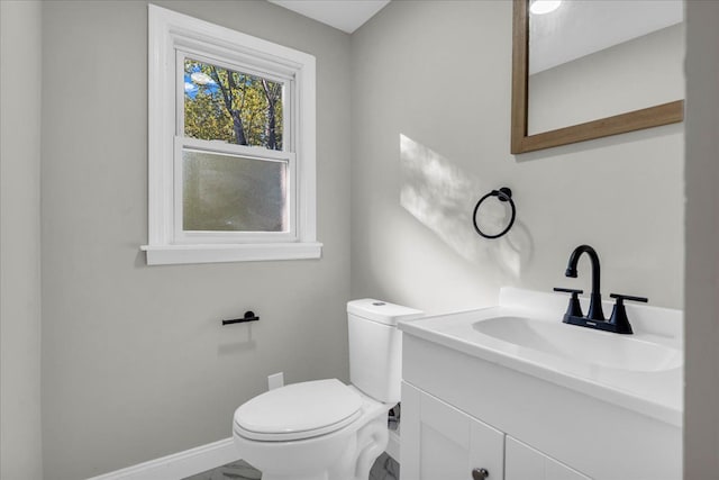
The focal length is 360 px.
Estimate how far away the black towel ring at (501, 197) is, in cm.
135.4
